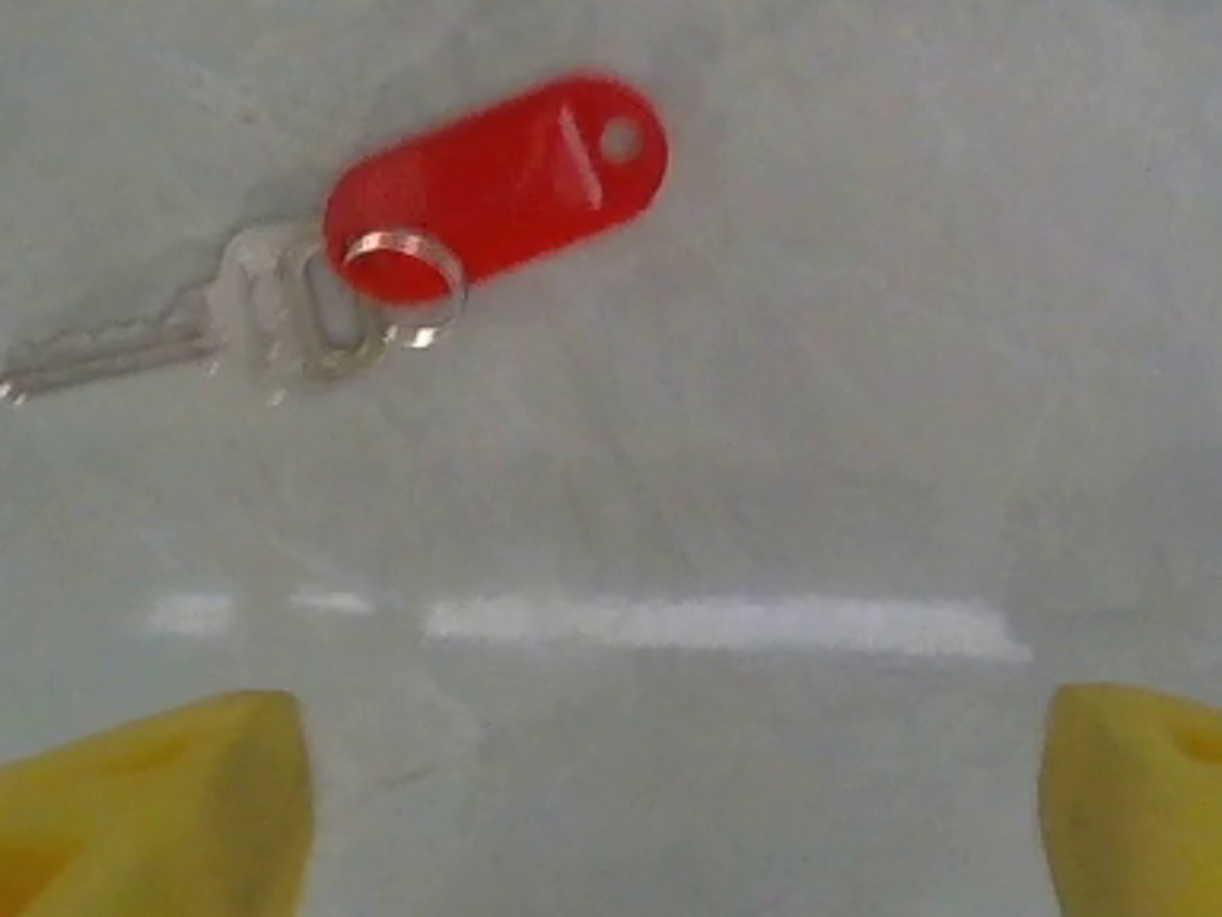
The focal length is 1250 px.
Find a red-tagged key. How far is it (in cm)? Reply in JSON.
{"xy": [558, 163], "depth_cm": 17.3}
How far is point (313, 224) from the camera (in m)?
0.173
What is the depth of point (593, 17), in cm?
17.2
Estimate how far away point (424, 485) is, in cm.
18.6
